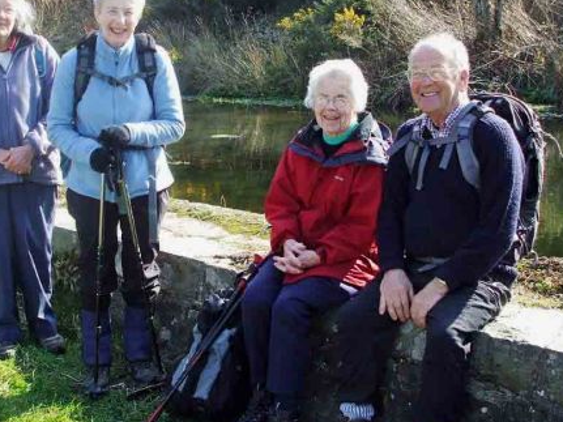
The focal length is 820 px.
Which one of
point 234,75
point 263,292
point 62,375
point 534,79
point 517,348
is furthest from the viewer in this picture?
point 234,75

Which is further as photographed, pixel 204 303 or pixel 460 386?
pixel 204 303

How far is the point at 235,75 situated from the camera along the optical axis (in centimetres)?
1656

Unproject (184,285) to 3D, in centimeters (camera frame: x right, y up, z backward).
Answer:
(-45, -35, -384)

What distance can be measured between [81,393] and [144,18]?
19.3 meters

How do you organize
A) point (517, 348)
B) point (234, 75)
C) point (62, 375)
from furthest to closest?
1. point (234, 75)
2. point (62, 375)
3. point (517, 348)

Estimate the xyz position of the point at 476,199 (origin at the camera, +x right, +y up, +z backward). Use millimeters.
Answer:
(650, 40, -2790)

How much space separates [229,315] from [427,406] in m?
0.91

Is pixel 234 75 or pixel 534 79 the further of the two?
pixel 234 75

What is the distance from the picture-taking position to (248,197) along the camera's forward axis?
8.03m

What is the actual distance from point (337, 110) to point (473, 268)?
83 centimetres

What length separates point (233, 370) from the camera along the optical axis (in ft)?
10.5

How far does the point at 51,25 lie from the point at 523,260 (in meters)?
18.9

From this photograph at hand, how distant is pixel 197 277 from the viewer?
377cm

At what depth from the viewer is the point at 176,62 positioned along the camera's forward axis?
18.3 m

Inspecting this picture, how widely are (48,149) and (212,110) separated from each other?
35.5 feet

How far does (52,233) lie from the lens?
453 centimetres

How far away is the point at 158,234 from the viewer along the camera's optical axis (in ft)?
12.0

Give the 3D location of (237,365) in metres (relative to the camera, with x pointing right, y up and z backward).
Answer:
(-0.17, -0.60, -3.21)

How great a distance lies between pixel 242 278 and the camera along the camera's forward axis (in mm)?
3330

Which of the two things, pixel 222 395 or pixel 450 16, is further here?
pixel 450 16

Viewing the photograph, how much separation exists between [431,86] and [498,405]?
3.54 feet

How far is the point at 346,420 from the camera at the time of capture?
2926 millimetres
